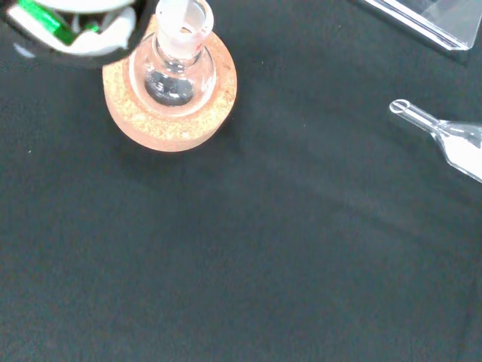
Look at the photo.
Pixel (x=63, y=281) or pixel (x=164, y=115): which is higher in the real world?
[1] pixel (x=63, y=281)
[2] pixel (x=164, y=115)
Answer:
[2]
